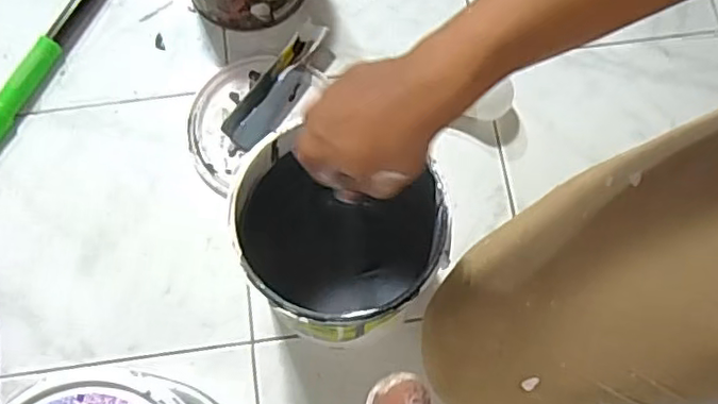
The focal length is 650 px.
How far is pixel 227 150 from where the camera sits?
0.764 metres

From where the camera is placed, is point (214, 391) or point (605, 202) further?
point (214, 391)

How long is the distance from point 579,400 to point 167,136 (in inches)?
21.20

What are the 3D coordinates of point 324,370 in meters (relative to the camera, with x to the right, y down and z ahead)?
(-0.036, 0.181, 0.680)

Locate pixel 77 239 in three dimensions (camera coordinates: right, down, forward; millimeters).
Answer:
(-320, 44, 736)

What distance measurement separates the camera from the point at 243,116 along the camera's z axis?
0.763 metres

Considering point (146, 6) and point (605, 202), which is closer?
point (605, 202)

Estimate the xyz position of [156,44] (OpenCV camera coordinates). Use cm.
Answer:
(-25.1, -19.5, 82.0)

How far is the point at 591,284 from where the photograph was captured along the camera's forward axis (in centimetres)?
47.3

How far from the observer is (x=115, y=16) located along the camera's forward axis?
32.98 inches

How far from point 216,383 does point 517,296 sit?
0.341 meters

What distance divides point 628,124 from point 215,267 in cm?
51.1

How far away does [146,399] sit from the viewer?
0.476 meters

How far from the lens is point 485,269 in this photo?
54.4 centimetres

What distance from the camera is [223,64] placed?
2.686ft

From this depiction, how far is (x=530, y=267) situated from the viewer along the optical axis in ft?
1.668

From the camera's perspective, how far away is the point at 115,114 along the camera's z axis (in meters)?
0.788

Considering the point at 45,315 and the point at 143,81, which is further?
the point at 143,81

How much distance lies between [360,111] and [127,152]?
440 millimetres

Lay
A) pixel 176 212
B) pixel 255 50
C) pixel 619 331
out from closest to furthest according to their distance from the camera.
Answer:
pixel 619 331
pixel 176 212
pixel 255 50

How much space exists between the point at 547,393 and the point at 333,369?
0.820ft

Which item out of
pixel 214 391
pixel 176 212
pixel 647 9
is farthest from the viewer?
pixel 176 212

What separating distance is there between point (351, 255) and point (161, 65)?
355 mm
